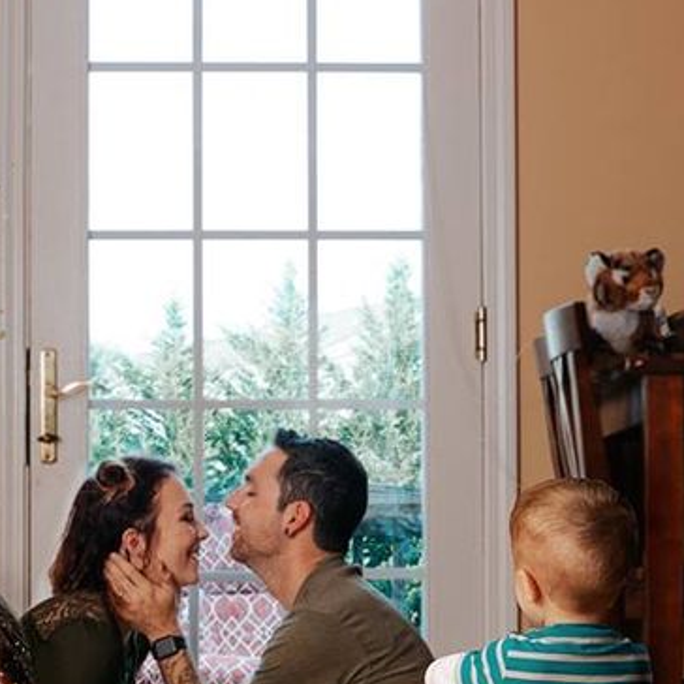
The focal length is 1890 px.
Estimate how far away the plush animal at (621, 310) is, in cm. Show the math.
Endpoints: (627, 250), (627, 358)
True size: about 20.7 cm
Size in the image = 358 - 250 = 108 px
Distance = focal length * true size / size in the image = 1890 * 20.7 / 108 = 362.2 cm
